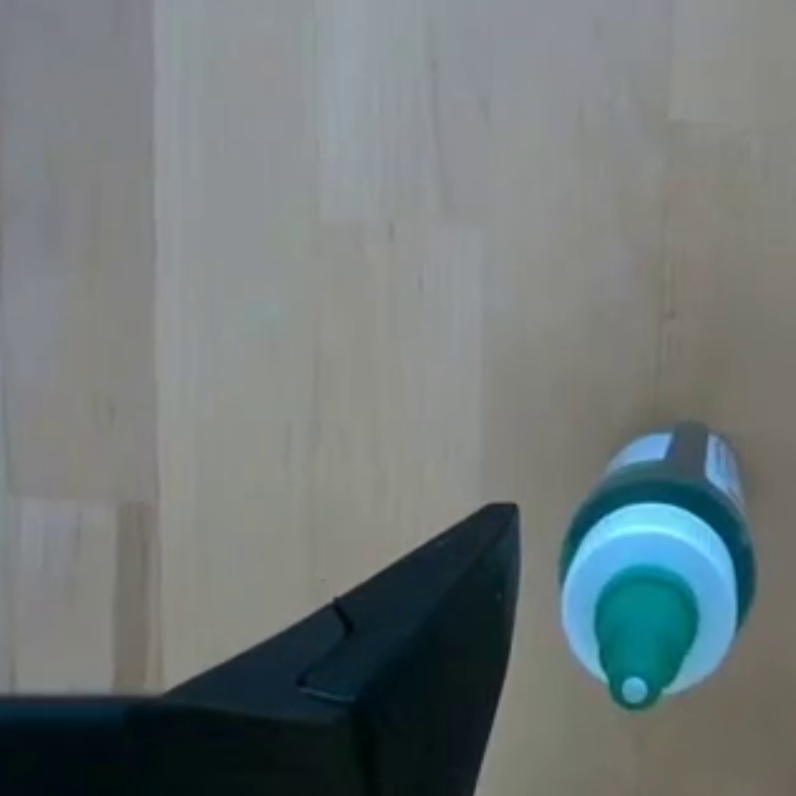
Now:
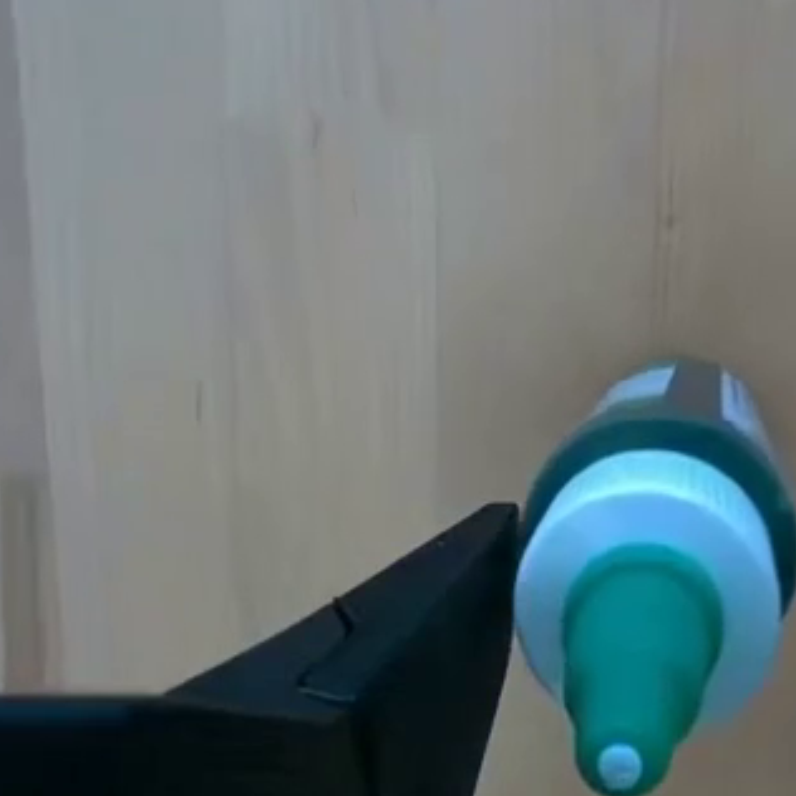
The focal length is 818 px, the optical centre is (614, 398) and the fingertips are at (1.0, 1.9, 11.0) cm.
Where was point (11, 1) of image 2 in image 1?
[154, 123]
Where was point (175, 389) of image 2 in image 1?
[266, 435]
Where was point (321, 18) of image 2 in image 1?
[398, 144]
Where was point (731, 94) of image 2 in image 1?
[720, 216]
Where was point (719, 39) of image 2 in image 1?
[711, 173]
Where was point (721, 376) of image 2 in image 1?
[708, 435]
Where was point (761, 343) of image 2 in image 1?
[741, 408]
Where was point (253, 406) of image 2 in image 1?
[329, 449]
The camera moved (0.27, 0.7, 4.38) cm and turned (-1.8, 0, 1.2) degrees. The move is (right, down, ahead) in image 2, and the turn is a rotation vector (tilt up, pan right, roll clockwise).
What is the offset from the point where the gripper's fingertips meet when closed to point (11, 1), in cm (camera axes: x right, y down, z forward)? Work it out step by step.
Same point in image 1: (154, 123)
Lens distortion: small
Corrected for the turn = (154, 123) rotated by (1.8, 0, -1.2) degrees = (143, 104)
Disparity in x = 143 - 11 = 132 px
Pixels from centre = 143 - 614 = -471 px
Depth = (focal length × move right - pixels from centre × move ahead) / disparity = (818 × 0.27 - (-471) × 4.38) / 132 = (220.86 - (-2062.98)) / 132 = 2283.84 / 132 = 17.3 cm
Right of the camera ≈ -12.9 cm
Down from the camera ≈ -8.5 cm
From the fingertips = (right, down, depth) - fingertips = (-12.9, -8.5, 17.3) - (1.0, 1.9, 11.0) = (-13.9, -10.4, 6.3) cm
Between the fingers? no
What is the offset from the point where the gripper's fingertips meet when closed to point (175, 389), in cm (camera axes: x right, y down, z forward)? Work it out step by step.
Same point in image 1: (266, 435)
Lens distortion: small
Corrected for the turn = (266, 435) rotated by (1.8, 0, -1.2) degrees = (267, 417)
Disparity in x = 267 - 175 = 92 px
Pixels from centre = 267 - 614 = -347 px
Depth = (focal length × move right - pixels from centre × move ahead) / disparity = (818 × 0.27 - (-347) × 4.38) / 92 = (220.86 - (-1519.86)) / 92 = 1740.72 / 92 = 18.9 cm
Right of the camera = (x - centre x) × depth / focal length = (175 - 614) × 18.9 / 818 = -10.1 cm
Down from the camera = (y - centre y) × depth / focal length = (389 - 398) × 18.9 / 818 = -0.2 cm
From the fingertips = (right, down, depth) - fingertips = (-10.1, -0.2, 18.9) - (1.0, 1.9, 11.0) = (-11.1, -2.1, 7.9) cm
Between the fingers? no
